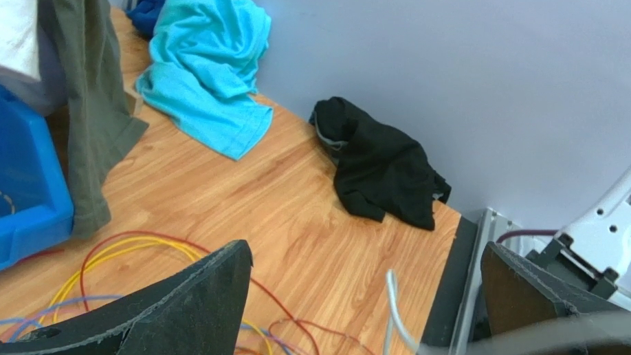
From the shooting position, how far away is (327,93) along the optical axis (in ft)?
2.486

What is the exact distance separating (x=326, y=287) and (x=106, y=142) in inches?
10.74

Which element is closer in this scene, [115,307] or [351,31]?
[115,307]

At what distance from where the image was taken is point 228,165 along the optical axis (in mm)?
565

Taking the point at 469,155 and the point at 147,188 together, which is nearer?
the point at 147,188

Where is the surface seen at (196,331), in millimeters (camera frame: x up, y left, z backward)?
(-36, 27, -105)

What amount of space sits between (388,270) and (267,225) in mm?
146

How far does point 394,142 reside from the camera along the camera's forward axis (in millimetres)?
624

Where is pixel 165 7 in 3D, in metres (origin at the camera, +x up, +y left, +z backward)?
(0.239, 0.209, -0.670)

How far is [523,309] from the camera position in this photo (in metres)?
0.102

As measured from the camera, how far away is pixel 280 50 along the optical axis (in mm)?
768

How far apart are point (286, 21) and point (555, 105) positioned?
439 mm

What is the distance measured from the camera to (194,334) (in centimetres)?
10.4

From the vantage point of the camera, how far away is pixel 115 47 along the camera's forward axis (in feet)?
1.684

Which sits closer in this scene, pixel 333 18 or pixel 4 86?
pixel 4 86

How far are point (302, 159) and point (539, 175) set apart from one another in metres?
0.370

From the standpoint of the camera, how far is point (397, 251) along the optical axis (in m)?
0.548

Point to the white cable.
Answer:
(390, 329)
